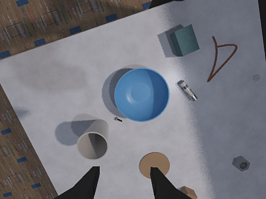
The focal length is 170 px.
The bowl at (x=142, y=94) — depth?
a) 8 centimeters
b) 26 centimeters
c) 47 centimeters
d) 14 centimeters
c) 47 centimeters

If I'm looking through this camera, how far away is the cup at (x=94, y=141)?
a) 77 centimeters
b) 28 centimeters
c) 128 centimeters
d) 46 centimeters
d) 46 centimeters

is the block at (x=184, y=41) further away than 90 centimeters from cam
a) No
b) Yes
a) No

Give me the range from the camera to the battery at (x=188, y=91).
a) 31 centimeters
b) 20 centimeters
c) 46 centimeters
c) 46 centimeters

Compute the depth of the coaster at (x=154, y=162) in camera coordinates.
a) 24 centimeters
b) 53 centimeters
b) 53 centimeters

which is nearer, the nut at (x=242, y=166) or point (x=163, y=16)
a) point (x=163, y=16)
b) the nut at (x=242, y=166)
a) point (x=163, y=16)

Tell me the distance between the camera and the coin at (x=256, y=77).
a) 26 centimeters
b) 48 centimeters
b) 48 centimeters

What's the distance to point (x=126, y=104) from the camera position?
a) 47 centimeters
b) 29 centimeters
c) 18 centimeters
a) 47 centimeters

